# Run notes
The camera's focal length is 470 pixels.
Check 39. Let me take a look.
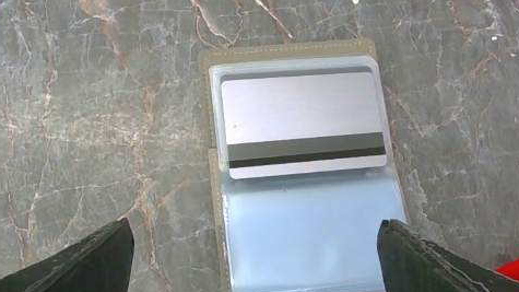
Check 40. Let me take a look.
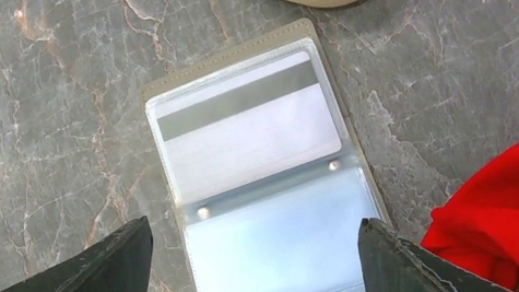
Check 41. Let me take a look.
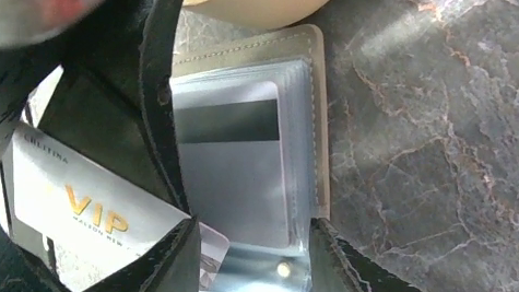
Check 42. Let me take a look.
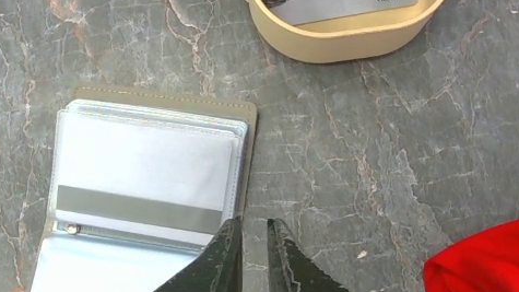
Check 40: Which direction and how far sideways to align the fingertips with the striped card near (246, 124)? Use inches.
0.2 inches left
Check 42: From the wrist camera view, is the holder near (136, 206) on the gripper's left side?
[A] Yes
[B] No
[A]
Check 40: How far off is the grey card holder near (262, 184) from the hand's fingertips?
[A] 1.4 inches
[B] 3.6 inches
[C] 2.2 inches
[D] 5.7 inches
[B]
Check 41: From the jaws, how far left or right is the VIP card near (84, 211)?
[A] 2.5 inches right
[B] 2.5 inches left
[B]
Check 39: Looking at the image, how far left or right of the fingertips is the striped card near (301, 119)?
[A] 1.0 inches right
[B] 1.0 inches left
[A]
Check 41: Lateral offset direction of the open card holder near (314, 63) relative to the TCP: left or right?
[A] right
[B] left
[A]
